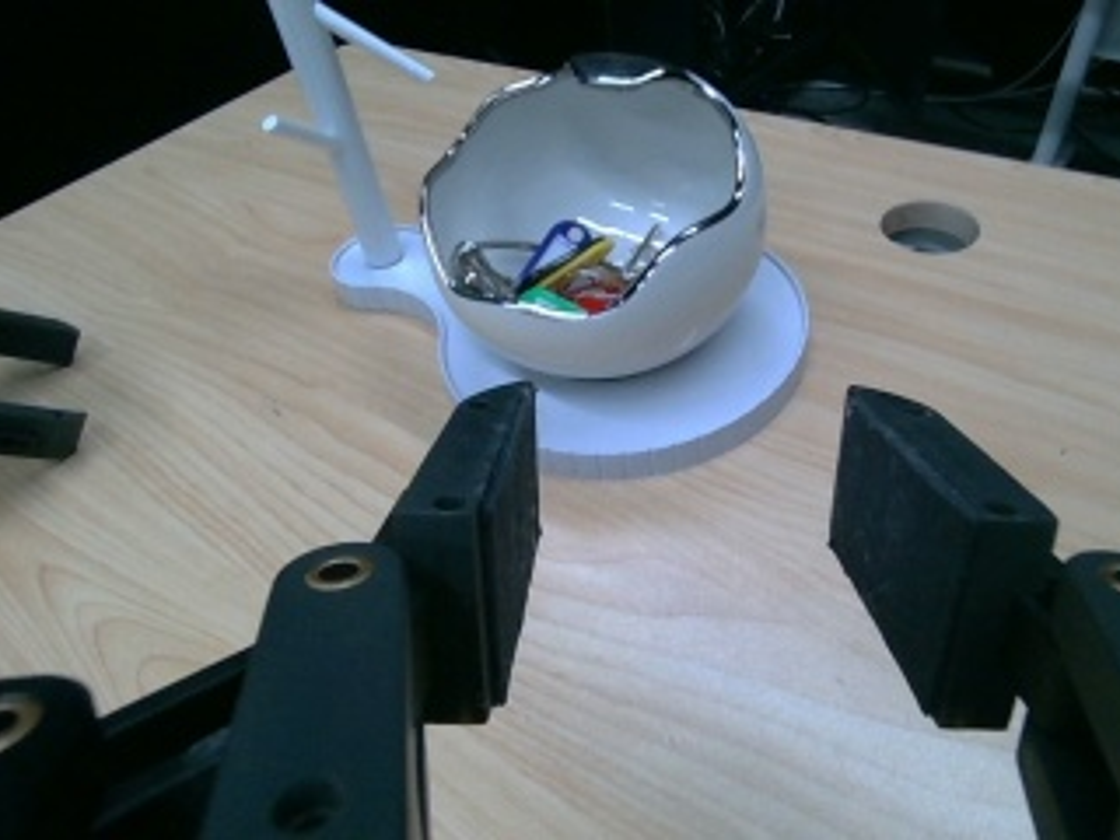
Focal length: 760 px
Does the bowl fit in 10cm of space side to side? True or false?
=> false
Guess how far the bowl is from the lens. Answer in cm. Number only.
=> 35.4
